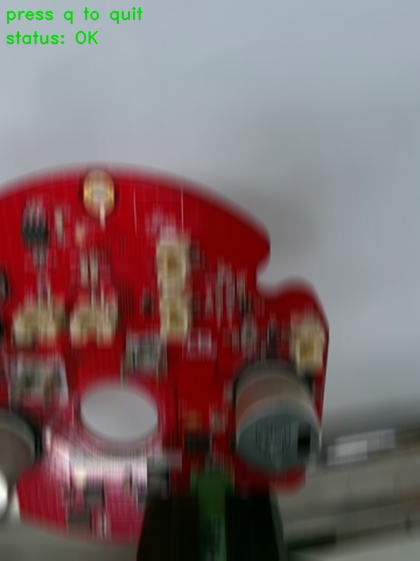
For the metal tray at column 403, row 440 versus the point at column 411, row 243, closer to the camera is the point at column 411, row 243.
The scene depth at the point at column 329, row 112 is 131 millimeters.
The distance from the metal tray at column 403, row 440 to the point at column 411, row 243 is 79 millimeters.
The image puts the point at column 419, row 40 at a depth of 129 millimeters.
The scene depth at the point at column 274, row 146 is 132 millimeters.
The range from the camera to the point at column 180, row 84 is 122 millimeters.
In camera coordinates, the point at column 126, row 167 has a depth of 127 millimeters.
